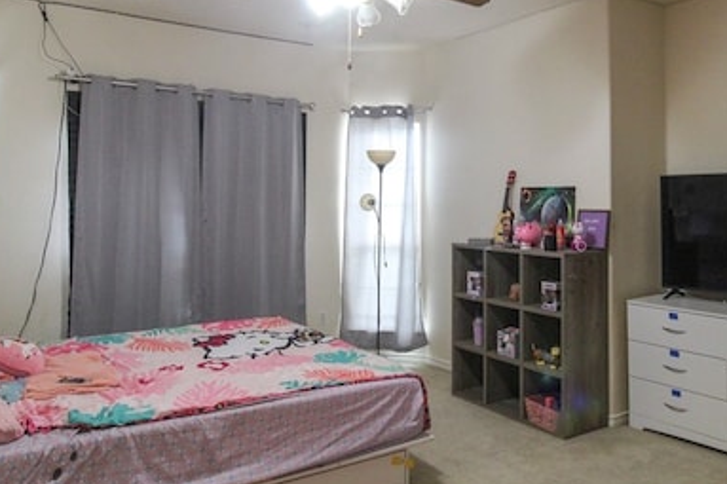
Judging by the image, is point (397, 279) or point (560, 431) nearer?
point (560, 431)

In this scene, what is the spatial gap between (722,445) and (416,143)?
3130 millimetres

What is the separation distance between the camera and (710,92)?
348 centimetres

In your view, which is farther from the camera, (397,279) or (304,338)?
(397,279)

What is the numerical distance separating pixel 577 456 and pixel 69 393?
2.47m

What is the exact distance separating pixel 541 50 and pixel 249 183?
2.35 metres

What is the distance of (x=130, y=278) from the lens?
428cm

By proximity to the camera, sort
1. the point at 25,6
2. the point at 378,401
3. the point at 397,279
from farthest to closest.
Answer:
1. the point at 397,279
2. the point at 25,6
3. the point at 378,401

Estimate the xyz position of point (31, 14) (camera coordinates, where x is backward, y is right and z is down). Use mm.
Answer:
(-4027, -2102, -1470)

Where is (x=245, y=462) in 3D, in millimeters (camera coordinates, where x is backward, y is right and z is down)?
(-2534, -445, 853)

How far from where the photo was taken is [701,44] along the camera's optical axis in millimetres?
3509

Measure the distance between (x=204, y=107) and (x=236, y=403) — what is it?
2.65 meters

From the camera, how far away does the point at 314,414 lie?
8.74ft

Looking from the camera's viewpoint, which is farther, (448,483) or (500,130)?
(500,130)

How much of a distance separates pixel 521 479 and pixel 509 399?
121 centimetres

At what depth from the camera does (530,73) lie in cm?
404

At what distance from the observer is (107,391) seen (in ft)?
9.00

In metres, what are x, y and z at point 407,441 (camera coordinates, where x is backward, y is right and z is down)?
(-2.86, 0.21, 0.90)

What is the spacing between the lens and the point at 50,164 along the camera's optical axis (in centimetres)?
415

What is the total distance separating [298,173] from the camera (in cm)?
490

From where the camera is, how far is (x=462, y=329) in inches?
174

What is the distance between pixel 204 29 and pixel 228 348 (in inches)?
97.7

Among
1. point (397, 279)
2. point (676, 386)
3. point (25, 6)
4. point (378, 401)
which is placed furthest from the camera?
point (397, 279)
